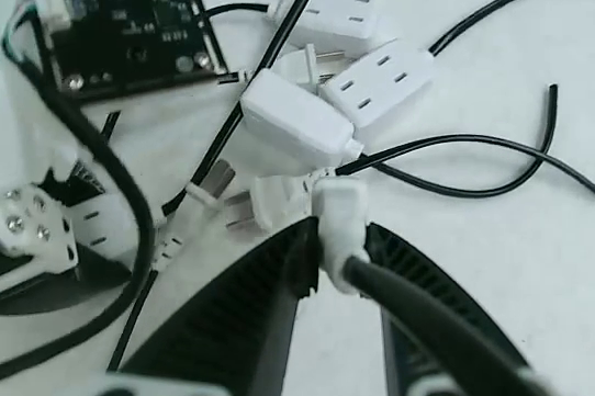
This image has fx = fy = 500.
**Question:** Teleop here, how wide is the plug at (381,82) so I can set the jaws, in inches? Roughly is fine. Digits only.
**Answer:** 1

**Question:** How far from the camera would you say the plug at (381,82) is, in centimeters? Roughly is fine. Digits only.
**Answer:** 23

